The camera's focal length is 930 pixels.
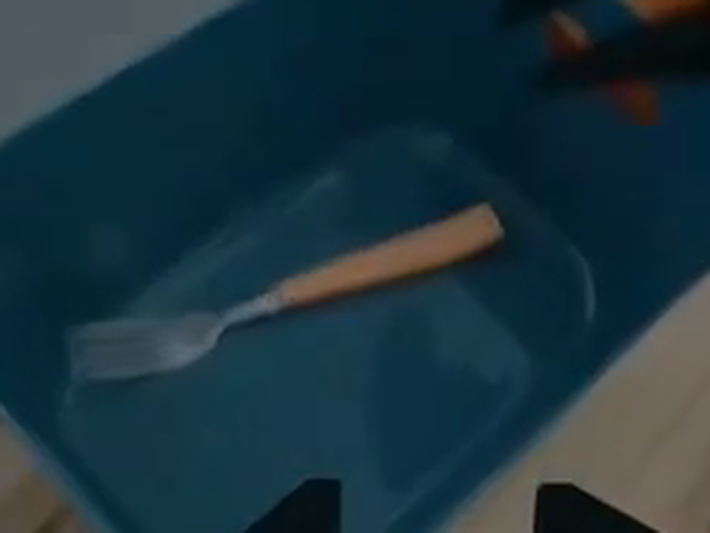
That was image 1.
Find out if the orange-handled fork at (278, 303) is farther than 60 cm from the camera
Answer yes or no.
No.
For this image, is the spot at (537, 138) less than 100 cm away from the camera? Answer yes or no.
Yes.
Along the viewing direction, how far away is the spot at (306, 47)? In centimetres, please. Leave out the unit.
38.2
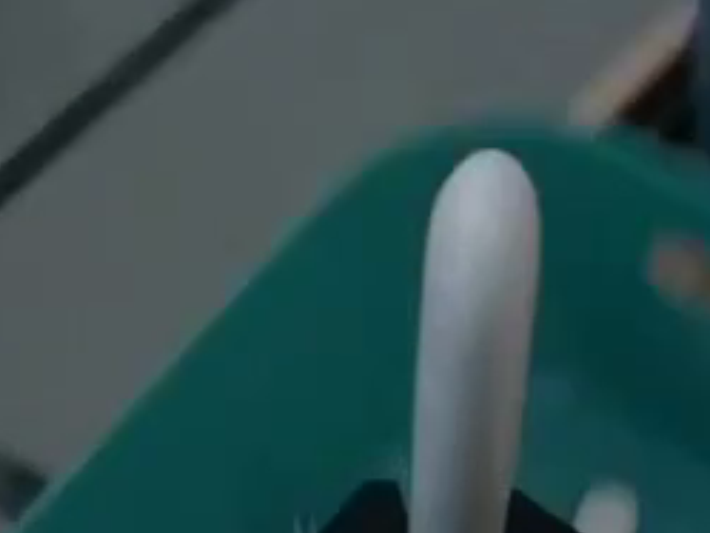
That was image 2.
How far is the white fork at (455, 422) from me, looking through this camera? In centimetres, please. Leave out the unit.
7.5
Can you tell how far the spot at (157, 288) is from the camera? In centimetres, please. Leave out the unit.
135.5
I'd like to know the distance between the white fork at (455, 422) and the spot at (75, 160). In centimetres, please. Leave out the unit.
150.8
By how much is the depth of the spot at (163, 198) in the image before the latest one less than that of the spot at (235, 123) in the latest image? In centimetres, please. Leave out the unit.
110.1
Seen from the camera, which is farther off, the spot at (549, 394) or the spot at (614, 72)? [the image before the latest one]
spot at (549, 394)
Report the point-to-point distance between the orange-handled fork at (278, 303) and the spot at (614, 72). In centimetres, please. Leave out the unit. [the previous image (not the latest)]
18.0
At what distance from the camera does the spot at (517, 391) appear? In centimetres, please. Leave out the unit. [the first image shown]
40.2
